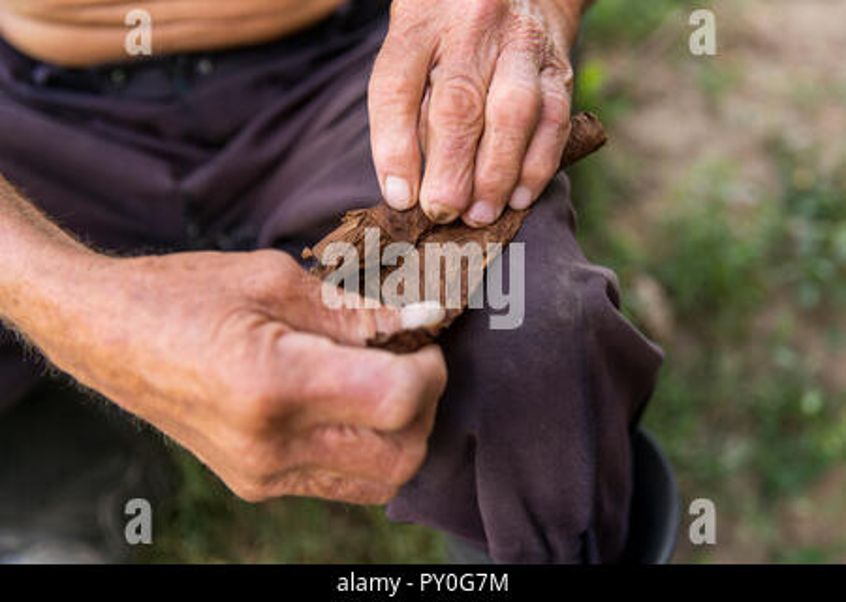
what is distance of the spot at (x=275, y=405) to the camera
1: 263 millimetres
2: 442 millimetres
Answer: 2
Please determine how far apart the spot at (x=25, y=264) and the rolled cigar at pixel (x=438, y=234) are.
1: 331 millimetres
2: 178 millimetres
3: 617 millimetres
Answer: 2
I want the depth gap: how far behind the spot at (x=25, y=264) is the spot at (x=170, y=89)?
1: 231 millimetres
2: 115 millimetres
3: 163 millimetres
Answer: 2
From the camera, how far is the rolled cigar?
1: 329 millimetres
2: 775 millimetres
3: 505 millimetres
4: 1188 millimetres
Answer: 3
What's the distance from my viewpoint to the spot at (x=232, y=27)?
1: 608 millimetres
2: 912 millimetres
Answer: 1
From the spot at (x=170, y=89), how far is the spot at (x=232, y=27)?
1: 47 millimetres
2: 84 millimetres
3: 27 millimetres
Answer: 1
